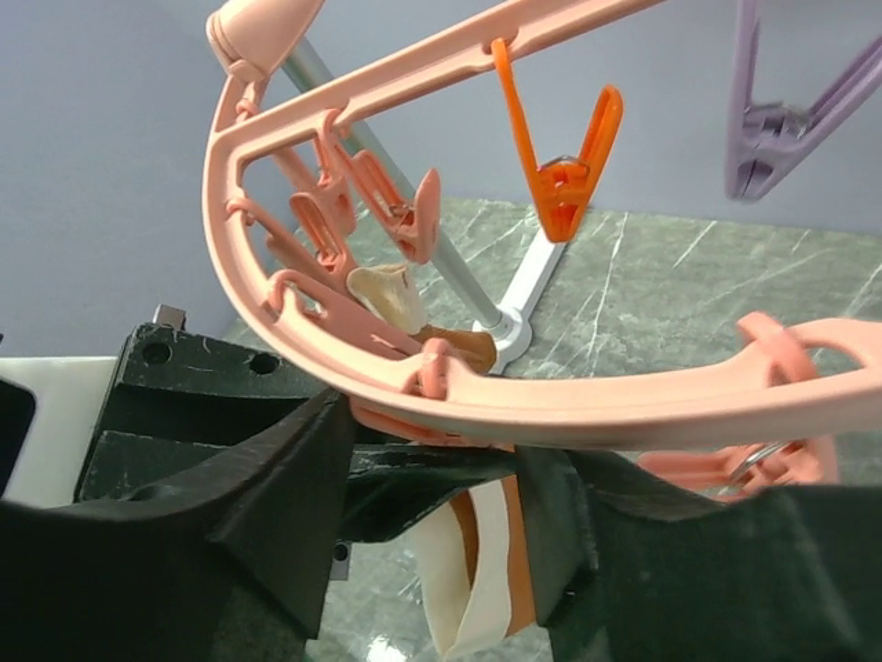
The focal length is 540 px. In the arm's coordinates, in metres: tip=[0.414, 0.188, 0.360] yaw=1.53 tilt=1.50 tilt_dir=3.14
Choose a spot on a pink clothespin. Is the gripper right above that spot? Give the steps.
Pink clothespin: pixel (408, 224)
Going straight down, the gripper lands at: (663, 595)
Error right in the picture ≈ -0.012 m
Error up in the picture ≈ 0.074 m
Picture right, in the arm's axes = (cos(yaw), sin(yaw)) = (cos(1.53), sin(1.53)) = (0.041, 0.999)
Picture up, in the arm's axes = (-sin(yaw), cos(yaw)) = (-0.999, 0.041)
Move = error right × picture right + error up × picture up = -0.012 × (0.041, 0.999) + 0.074 × (-0.999, 0.041) = (-0.074, -0.009) m
Goal = tip + move = (0.414, 0.188) + (-0.074, -0.009) = (0.340, 0.179) m
Distance to move = √((-0.074)² + (-0.009)²) = 0.075 m
Lined up (within 0.02 m)? 0.075 ≥ 0.02, so no
